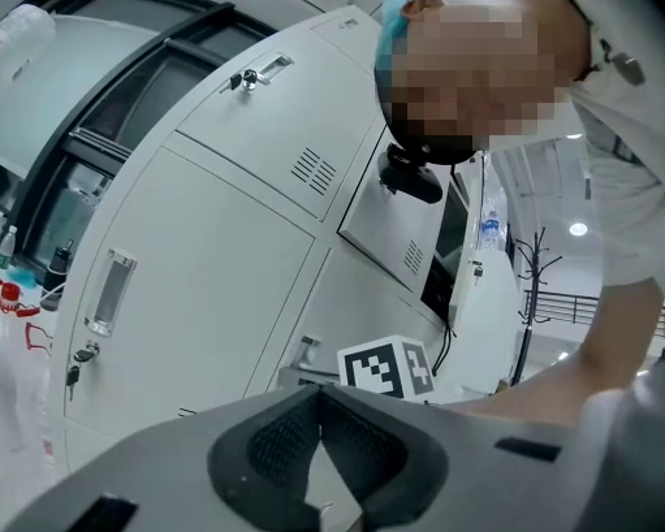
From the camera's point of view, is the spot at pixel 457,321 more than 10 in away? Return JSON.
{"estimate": true}

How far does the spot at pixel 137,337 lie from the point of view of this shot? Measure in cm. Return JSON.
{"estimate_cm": 16.5}

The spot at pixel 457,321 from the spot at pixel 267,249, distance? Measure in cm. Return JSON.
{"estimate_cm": 67.5}

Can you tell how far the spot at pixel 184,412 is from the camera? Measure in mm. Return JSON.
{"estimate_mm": 185}

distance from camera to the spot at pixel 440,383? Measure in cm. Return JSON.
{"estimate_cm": 55.8}

